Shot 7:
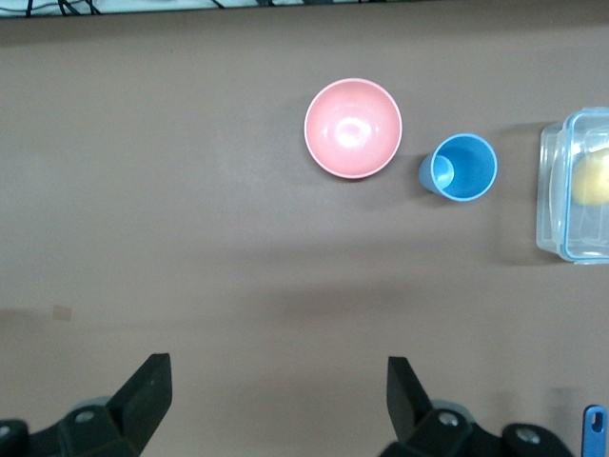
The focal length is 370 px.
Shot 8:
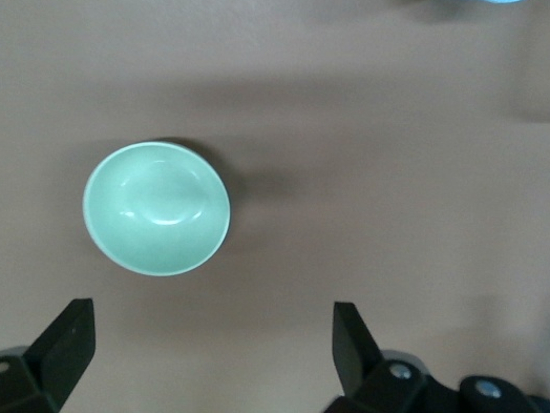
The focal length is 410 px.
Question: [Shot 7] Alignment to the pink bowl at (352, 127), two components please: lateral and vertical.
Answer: Translate 83 millimetres to the right and 166 millimetres up.

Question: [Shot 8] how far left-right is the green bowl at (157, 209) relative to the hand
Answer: For the green bowl at (157, 209): 78 millimetres to the left.

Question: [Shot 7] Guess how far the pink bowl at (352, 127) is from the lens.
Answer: The depth is 551 millimetres.

